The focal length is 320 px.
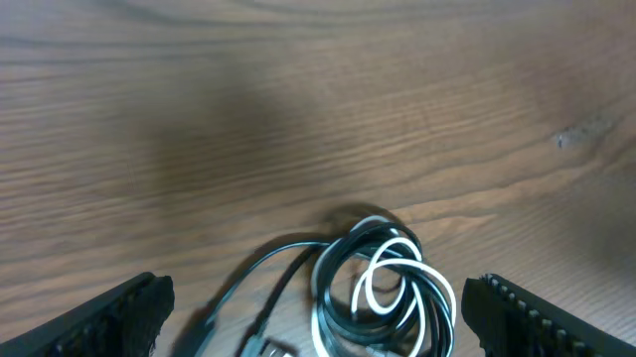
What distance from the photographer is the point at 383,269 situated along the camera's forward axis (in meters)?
0.24

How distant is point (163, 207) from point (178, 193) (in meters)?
0.01

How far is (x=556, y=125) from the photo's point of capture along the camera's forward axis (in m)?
0.32

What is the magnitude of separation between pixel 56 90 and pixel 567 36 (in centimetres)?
48.3

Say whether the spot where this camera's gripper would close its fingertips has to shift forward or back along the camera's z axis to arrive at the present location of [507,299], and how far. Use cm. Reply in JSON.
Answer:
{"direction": "back", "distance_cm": 2.0}

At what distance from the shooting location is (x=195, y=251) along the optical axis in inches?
8.19

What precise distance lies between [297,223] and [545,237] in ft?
0.72

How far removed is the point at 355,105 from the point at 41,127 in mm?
217

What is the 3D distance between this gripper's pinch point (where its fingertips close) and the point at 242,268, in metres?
0.13

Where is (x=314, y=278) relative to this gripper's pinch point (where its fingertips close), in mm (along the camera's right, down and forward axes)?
(-3, 31, 116)

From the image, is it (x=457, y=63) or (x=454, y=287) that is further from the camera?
(x=457, y=63)

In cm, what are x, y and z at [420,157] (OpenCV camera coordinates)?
(8.3, -1.8, 26.8)

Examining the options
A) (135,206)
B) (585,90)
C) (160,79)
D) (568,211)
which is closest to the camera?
(135,206)

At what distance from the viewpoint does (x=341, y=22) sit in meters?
0.28

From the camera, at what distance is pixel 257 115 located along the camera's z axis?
0.24 meters

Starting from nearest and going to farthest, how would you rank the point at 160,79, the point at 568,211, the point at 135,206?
the point at 135,206 → the point at 160,79 → the point at 568,211

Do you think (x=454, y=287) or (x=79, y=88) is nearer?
(x=79, y=88)

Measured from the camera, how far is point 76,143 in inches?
8.14

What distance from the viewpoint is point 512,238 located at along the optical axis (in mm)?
270

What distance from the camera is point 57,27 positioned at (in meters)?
0.22

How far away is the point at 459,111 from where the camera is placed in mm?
290

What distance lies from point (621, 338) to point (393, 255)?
0.748 feet

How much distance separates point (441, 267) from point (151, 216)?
211 millimetres

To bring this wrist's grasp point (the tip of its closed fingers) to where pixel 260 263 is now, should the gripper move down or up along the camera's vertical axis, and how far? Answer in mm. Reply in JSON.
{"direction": "down", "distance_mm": 23}

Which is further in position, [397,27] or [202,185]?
[397,27]

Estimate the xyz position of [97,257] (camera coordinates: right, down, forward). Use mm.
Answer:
(-135, 48, 194)

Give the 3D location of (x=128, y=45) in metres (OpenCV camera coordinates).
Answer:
(-0.139, -0.097, 0.231)
